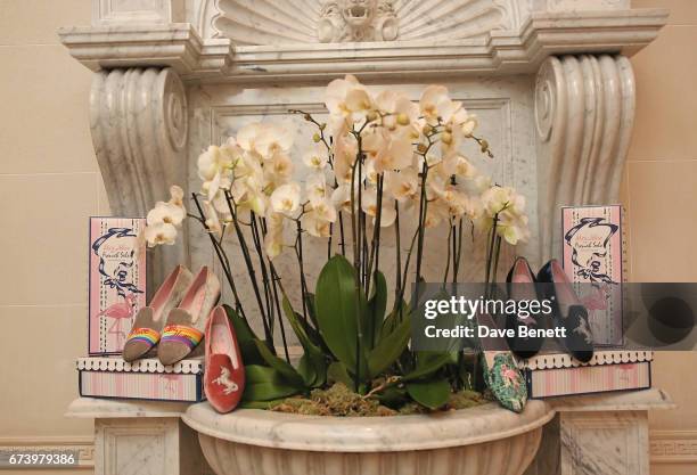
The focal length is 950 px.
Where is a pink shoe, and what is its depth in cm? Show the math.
Location: (222, 363)
Edges: (219, 306), (226, 411)
Size in the image = sqrt((226 - 219)^2 + (411 - 306)^2) = 105 px
Actual size: about 23.3 cm
Distance = focal length * actual size / size in the image = 950 * 23.3 / 105 = 210.8 cm
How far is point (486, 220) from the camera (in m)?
2.29
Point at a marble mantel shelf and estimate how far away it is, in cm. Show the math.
Location: (365, 55)
Edges: (73, 55), (656, 32)
Size in the image = sqrt((656 - 73)^2 + (55 - 32)^2) = 583 px
Actual size: about 150.4 cm
Distance = focal length * actual size / size in the image = 950 * 150.4 / 583 = 245.1 cm
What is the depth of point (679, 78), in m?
2.69
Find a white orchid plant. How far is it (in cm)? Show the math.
Location: (352, 215)
Edges: (246, 403), (437, 86)
Size in the image = sqrt((437 - 246)^2 + (403 - 86)^2) = 370 px
Actual size: about 83.2 cm
Distance = focal length * actual size / size in the image = 950 * 83.2 / 370 = 213.6 cm
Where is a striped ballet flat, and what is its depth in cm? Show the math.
Location: (156, 314)
Edges: (125, 360), (186, 268)
Size in the image = sqrt((186 - 125)^2 + (360 - 268)^2) = 110 px
Actual size: about 26.5 cm
Distance = focal length * actual size / size in the image = 950 * 26.5 / 110 = 228.9 cm
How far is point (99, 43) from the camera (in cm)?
238.2
